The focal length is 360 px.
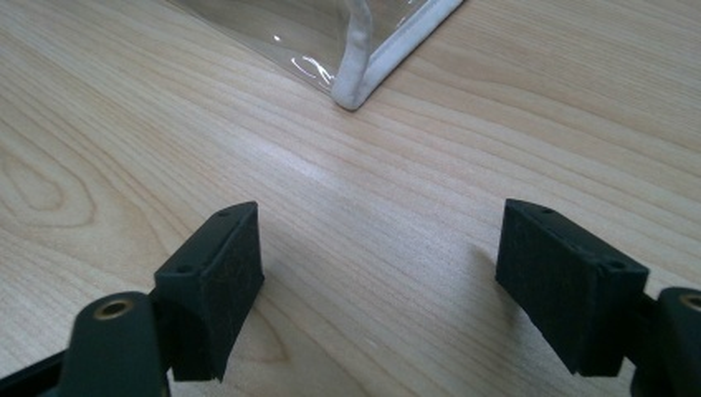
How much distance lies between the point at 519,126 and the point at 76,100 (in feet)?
0.564

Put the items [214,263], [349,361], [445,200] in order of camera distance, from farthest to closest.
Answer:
[445,200] → [349,361] → [214,263]

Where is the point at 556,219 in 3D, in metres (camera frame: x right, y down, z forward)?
(0.044, 0.005, 0.077)

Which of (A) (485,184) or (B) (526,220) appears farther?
(A) (485,184)

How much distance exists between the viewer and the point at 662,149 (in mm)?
128

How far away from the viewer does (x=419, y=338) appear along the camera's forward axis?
0.321 ft

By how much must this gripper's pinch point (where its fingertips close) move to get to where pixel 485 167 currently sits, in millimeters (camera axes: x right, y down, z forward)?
(38, -17, 13)

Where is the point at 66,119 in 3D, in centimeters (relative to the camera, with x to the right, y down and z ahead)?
(-10.8, -3.0, 13.6)

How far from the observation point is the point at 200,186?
12.1 cm

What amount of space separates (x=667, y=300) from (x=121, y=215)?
13.8 centimetres

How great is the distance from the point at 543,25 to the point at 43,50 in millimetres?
222

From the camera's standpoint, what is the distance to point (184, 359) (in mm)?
63

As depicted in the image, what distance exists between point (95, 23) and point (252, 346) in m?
0.165

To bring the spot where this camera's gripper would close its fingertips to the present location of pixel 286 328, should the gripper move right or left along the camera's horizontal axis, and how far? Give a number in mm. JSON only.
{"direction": "left", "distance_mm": 26}

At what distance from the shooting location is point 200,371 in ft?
0.208

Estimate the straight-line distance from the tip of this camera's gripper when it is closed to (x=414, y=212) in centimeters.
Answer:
1.3

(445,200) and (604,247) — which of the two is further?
(445,200)

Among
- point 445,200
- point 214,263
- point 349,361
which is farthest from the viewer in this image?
point 445,200

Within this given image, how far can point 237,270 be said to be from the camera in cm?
7.4

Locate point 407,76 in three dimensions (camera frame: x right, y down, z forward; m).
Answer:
(0.023, -0.049, 0.146)

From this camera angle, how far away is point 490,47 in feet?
0.509

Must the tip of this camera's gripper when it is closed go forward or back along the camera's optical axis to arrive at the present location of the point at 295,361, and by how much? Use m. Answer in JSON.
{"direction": "back", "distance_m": 0.017}

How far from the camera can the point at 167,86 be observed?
144 mm

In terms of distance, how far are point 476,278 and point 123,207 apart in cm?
11.4

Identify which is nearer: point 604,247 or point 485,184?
point 604,247

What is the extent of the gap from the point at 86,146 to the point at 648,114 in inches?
8.28

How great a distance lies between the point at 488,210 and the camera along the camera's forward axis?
0.382ft
